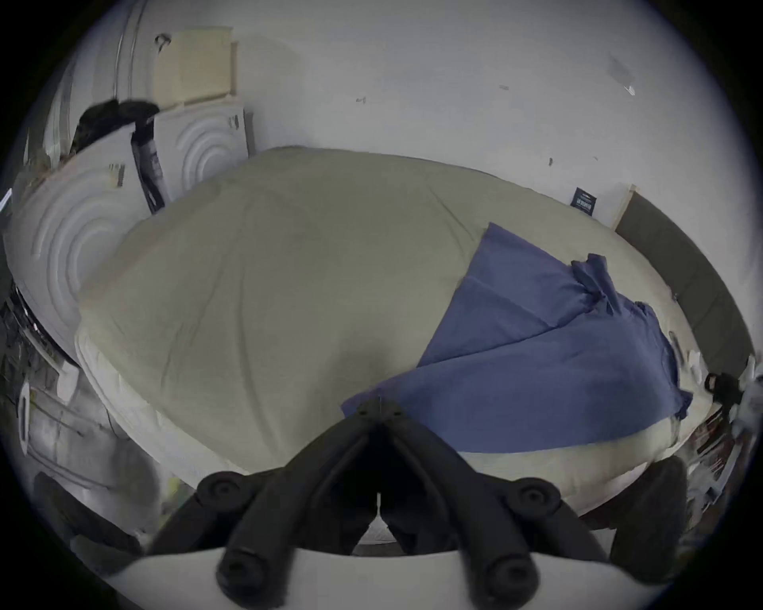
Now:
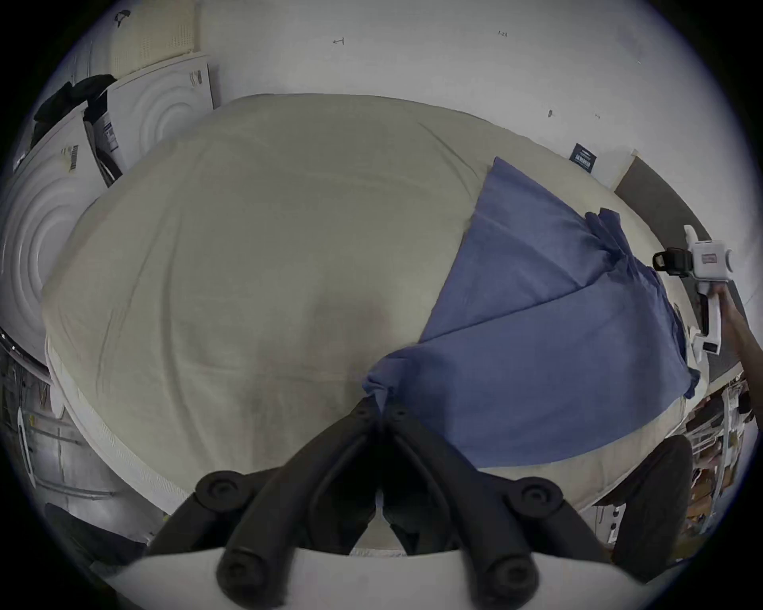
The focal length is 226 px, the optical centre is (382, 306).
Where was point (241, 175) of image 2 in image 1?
[286, 231]
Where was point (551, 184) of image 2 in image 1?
[541, 238]
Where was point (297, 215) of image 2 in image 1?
[335, 271]
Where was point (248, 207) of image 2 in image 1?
[296, 260]
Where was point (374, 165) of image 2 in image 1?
[391, 232]
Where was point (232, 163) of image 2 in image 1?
[276, 217]
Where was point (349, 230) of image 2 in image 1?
[373, 285]
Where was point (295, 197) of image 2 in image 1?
[332, 256]
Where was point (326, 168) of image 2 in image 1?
[355, 234]
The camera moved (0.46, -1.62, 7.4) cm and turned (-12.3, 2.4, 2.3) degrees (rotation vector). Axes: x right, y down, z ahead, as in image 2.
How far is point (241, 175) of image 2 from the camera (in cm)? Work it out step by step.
Same point in image 1: (286, 231)
Lens distortion: too large to triangulate
Depth by eye ≈ 21.9 cm
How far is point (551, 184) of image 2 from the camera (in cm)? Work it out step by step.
Same point in image 1: (541, 238)
Lens distortion: too large to triangulate
Depth by eye ≈ 35.7 cm
